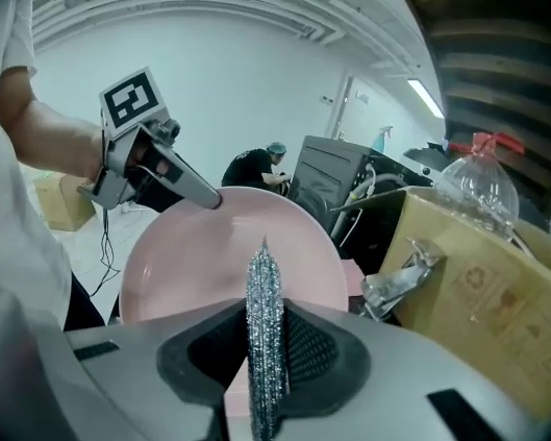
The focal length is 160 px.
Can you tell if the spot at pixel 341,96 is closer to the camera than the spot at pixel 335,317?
no
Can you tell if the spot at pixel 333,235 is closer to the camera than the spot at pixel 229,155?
yes
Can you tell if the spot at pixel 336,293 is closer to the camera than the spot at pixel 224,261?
yes
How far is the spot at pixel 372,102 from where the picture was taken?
193.7 cm
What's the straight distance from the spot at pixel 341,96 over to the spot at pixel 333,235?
230.6 cm
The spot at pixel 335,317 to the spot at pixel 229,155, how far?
218.8 cm
